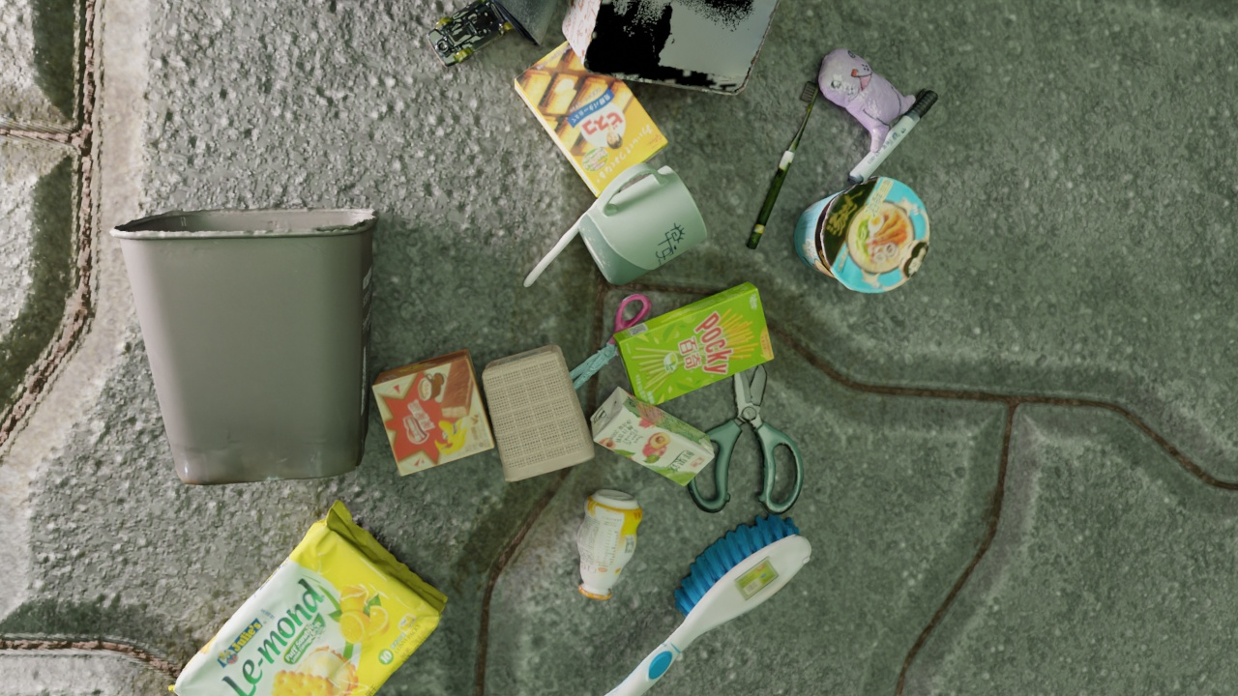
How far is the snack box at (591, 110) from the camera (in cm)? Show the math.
Opposite edges: (546, 54), (630, 166)
Real size: about 13.8 cm
Size in the image = sqrt((630 - 546)^2 + (166 - 54)^2) = 140 px
Focal length: about 890 px
Distance from the camera = focal length * real size / size in the image = 890 * 13.8 / 140 = 87.7 cm
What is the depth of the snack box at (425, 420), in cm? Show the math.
Opposite edges: (417, 362), (446, 462)
Real size: about 10.2 cm
Size in the image = sqrt((446 - 417)^2 + (462 - 362)^2) = 104 px
Distance from the camera = focal length * real size / size in the image = 890 * 10.2 / 104 = 87.3 cm
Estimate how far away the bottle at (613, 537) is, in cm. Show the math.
Opposite edges: (620, 491), (593, 599)
Real size: about 11.6 cm
Size in the image = sqrt((620 - 593)^2 + (599 - 491)^2) = 111 px
Distance from the camera = focal length * real size / size in the image = 890 * 11.6 / 111 = 93.0 cm
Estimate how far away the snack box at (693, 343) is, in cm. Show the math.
Opposite edges: (627, 373), (765, 318)
Real size: about 15.5 cm
Size in the image = sqrt((765 - 627)^2 + (373 - 318)^2) = 149 px
Distance from the camera = focal length * real size / size in the image = 890 * 15.5 / 149 = 92.6 cm
